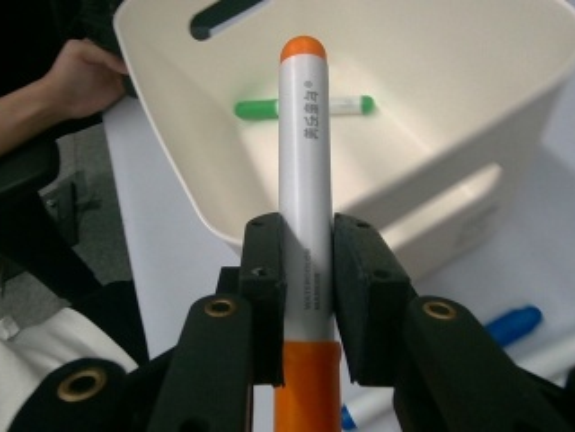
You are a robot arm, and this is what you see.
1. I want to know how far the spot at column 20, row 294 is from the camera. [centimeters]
125.4 centimetres
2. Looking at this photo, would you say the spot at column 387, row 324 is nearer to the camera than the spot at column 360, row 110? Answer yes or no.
yes
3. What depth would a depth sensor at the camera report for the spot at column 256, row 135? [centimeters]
37.7 centimetres
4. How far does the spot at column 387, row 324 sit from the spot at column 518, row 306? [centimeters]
22.4 centimetres
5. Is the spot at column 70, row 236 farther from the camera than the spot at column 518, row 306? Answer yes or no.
yes
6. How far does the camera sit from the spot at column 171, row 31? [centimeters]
31.5 centimetres
